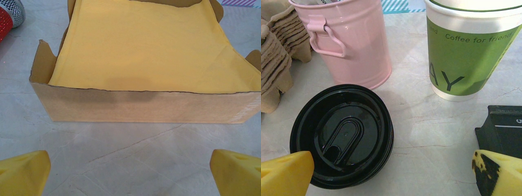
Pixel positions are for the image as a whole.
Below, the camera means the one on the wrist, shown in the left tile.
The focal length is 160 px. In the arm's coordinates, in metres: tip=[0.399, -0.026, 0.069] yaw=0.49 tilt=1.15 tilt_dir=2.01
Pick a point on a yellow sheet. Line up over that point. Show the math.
Yellow sheet: at (143, 49)
Where the gripper would land: (122, 180)
Gap right in the picture ~ 0.019 m
Gap up in the picture ~ 0.136 m
Picture right, in the arm's axes = (cos(yaw), sin(yaw)) = (cos(0.49), sin(0.49)) = (0.882, 0.471)
Picture up, in the arm's axes = (-sin(yaw), cos(yaw)) = (-0.471, 0.882)
Move = gap right * picture right + gap up * picture up = 0.019 * (0.882, 0.471) + 0.136 * (-0.471, 0.882) = (-0.047, 0.129) m
New position = tip + move = (0.399, -0.026) + (-0.047, 0.129) = (0.352, 0.103) m
Distance to move = sqrt((-0.047)**2 + 0.129**2) = 0.137 m
Lined up before moving (within 0.02 m)? 0.137 >= 0.02, so no
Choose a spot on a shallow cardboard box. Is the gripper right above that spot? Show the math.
Shallow cardboard box: at (143, 106)
Where the gripper would land: (122, 180)
Gap right in the picture ~ 0.013 m
Gap up in the picture ~ 0.048 m
Picture right, in the arm's axes = (cos(yaw), sin(yaw)) = (cos(0.49), sin(0.49)) = (0.882, 0.471)
Picture up, in the arm's axes = (-sin(yaw), cos(yaw)) = (-0.471, 0.882)
Move = gap right * picture right + gap up * picture up = 0.013 * (0.882, 0.471) + 0.048 * (-0.471, 0.882) = (-0.011, 0.048) m
New position = tip + move = (0.399, -0.026) + (-0.011, 0.048) = (0.388, 0.022) m
Distance to move = sqrt((-0.011)**2 + 0.048**2) = 0.049 m
Lined up (within 0.02 m)? 0.049 >= 0.02, so no
